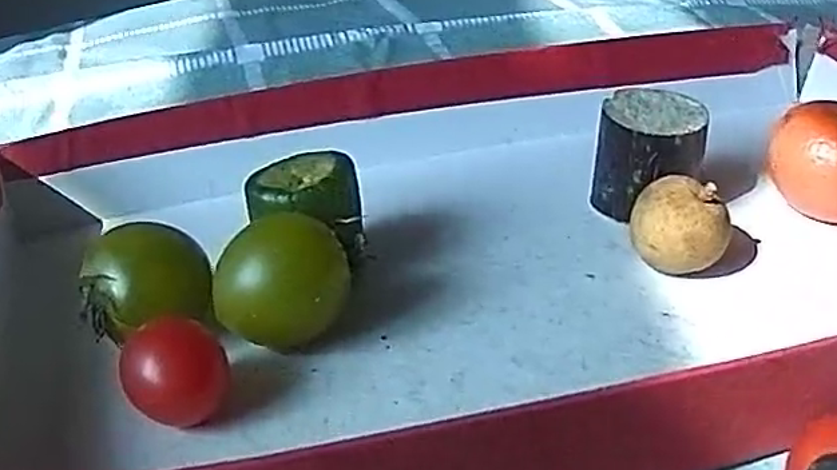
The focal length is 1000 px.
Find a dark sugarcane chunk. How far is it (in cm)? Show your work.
Position in the image: (653, 132)
Endpoints: (597, 149), (700, 163)
Size in pixels = sqrt((700 - 597)**2 + (163 - 149)**2) = 104 px
Actual size ~ 3.2 cm
Depth = focal length * actual size / size in pixels = 1000 * 3.2 / 104 = 30.8 cm
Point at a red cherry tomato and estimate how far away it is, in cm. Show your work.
Position in the image: (177, 374)
Endpoints: (134, 331), (215, 411)
Size in pixels = sqrt((215 - 134)**2 + (411 - 331)**2) = 114 px
Actual size ~ 2.6 cm
Depth = focal length * actual size / size in pixels = 1000 * 2.6 / 114 = 22.8 cm
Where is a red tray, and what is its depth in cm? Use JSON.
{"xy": [392, 458], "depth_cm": 17.6}
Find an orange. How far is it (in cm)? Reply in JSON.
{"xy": [830, 156], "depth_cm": 28.0}
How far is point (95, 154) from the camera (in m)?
0.326
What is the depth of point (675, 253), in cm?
26.5
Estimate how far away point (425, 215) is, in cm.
31.3
